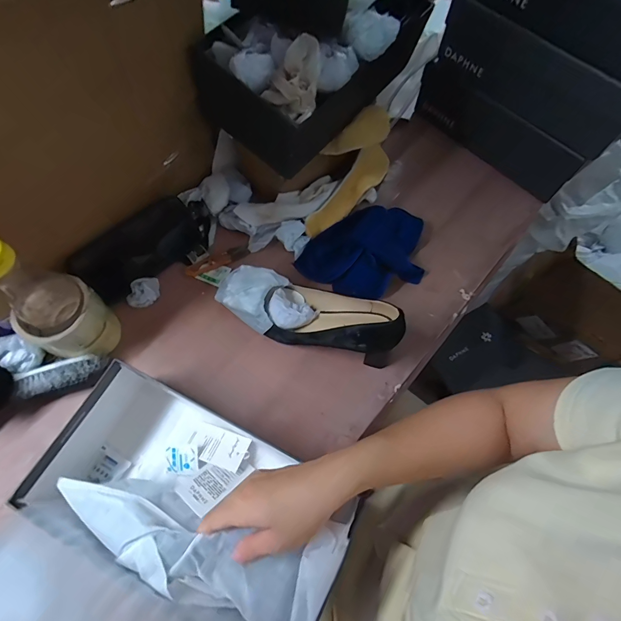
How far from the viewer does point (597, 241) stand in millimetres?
1074

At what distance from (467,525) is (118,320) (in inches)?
18.53

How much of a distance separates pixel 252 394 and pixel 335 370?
4.41 inches

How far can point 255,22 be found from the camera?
1.326 feet

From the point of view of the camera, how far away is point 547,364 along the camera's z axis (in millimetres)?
1200

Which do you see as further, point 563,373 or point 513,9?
point 563,373

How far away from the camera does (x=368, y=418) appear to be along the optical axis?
46.1 cm

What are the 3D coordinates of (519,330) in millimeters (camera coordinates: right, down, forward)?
(675, 66, 1177)

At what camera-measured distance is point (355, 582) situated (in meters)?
0.43

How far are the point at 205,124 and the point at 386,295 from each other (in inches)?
13.97

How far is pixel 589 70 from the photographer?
0.45m

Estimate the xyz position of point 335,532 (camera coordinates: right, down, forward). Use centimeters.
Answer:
(2.2, 19.2, 31.5)

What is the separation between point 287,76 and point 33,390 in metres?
0.46

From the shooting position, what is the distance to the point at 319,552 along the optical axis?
300 millimetres

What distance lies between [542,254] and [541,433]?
2.536 feet

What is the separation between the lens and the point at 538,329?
114.0 cm

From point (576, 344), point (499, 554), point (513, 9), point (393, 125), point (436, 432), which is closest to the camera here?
point (499, 554)

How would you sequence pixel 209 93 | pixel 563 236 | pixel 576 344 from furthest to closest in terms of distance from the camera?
pixel 576 344 → pixel 563 236 → pixel 209 93

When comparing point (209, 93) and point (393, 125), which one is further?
point (393, 125)

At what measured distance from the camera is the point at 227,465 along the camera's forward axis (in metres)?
0.41

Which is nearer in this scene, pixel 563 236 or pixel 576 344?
pixel 563 236

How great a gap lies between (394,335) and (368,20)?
1.148 feet

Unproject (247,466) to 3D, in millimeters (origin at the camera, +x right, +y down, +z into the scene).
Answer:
(-73, 180, 421)
